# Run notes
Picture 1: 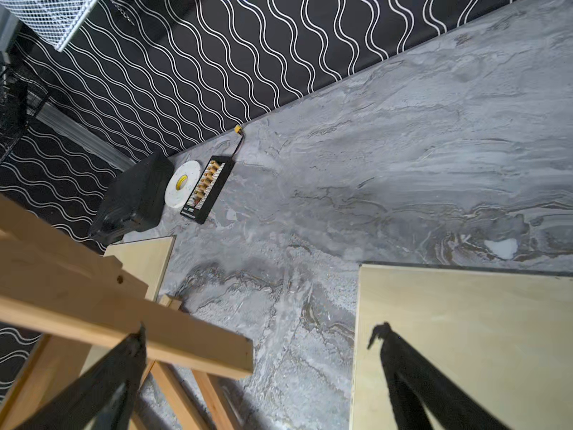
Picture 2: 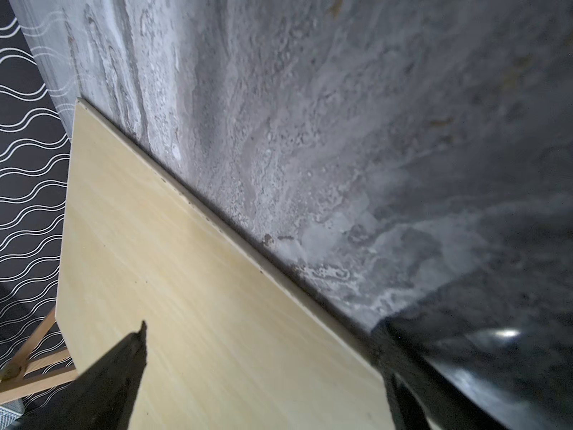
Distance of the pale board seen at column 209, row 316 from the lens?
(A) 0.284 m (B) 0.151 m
B
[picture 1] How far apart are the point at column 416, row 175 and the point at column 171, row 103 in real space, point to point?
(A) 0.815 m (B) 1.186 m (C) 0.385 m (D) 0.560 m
D
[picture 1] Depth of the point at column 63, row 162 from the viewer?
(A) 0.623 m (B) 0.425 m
A
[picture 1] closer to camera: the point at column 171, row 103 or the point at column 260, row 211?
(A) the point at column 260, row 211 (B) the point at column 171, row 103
A
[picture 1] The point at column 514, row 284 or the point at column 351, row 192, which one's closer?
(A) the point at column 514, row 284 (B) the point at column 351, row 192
A
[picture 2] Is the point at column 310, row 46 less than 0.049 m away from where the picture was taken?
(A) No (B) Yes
A
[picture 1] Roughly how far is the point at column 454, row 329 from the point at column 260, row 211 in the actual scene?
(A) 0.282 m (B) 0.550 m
A
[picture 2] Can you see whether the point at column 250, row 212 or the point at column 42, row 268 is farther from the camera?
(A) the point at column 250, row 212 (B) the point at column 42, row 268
B
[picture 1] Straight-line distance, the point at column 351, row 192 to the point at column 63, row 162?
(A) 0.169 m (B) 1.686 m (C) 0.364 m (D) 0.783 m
D
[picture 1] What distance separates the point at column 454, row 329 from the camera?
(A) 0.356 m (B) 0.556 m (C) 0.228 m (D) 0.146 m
C
